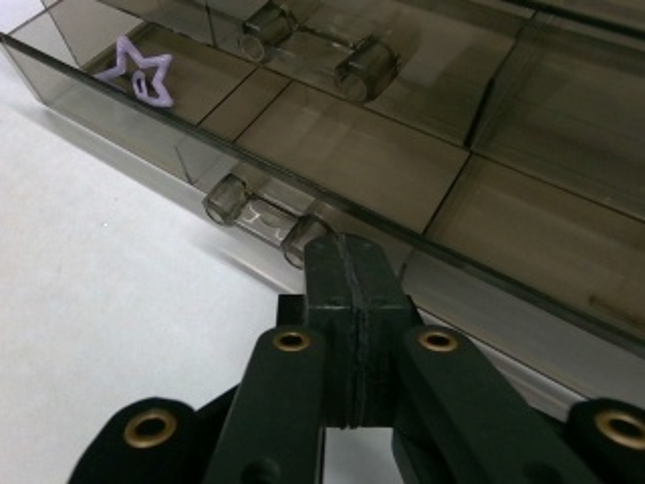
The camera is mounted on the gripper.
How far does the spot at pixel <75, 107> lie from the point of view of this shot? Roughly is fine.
Its depth is about 0.16m.

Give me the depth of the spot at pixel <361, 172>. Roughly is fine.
0.14m or so.

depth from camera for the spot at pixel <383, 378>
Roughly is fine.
The camera is 0.08m from the spot at pixel <383, 378>.

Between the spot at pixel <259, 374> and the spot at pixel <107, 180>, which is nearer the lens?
Should be the spot at pixel <259, 374>.

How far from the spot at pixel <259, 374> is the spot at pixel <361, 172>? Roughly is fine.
~0.09m

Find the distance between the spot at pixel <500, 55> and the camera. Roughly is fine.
The depth is 0.08m.

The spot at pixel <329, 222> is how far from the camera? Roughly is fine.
I'd say 0.10m.

